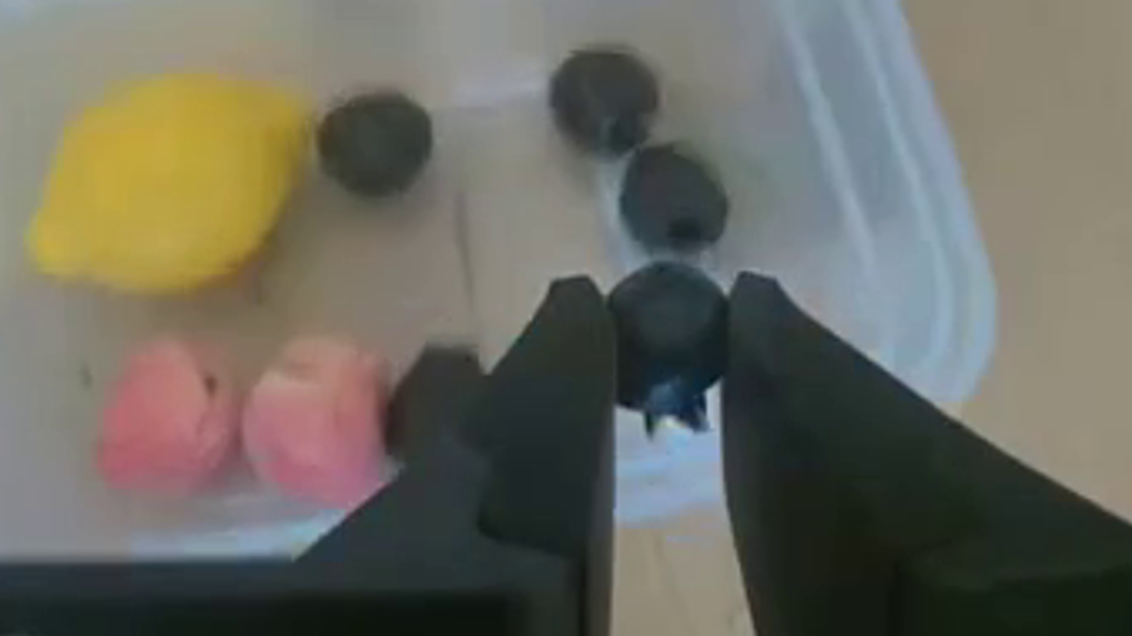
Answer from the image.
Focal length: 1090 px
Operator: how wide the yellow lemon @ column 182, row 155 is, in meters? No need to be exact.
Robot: ~0.05 m
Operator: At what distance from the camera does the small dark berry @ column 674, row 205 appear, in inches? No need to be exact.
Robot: ~10 in
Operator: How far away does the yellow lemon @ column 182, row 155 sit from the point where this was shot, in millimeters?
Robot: ~229 mm
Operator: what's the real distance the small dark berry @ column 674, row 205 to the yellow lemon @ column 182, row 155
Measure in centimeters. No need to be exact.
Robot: ~11 cm
